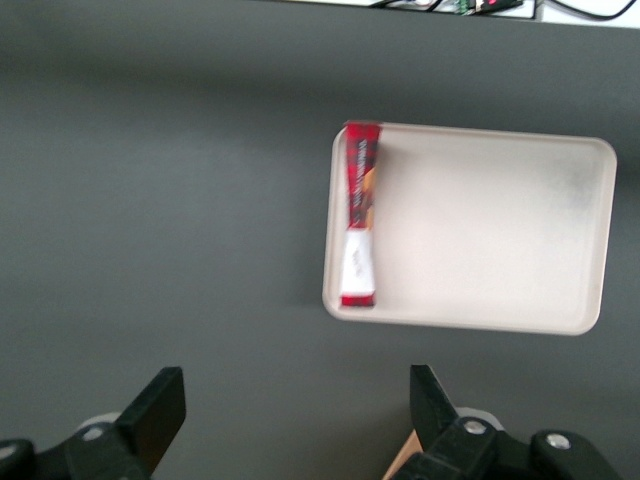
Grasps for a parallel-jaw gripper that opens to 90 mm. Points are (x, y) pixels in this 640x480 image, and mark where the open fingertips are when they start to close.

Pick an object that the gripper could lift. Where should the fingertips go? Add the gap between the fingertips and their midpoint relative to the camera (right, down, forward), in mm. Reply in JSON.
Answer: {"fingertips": [[339, 219], [380, 220]], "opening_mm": 51, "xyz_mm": [46, -31, 486]}

